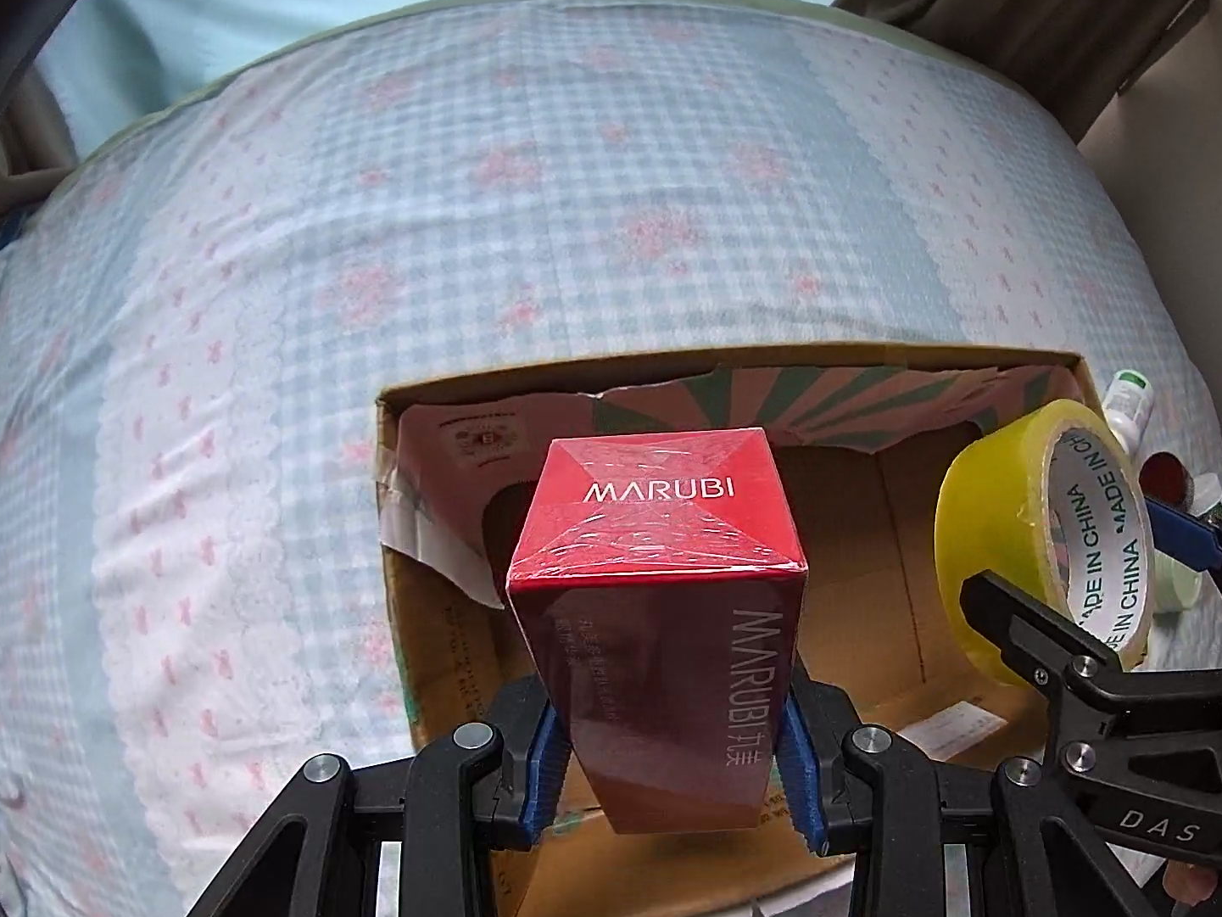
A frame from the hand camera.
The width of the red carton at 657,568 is 4.0cm.
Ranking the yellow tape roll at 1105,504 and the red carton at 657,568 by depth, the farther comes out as the yellow tape roll.
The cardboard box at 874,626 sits 25.4cm from the camera.
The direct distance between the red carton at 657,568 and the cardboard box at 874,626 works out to 22.0cm.
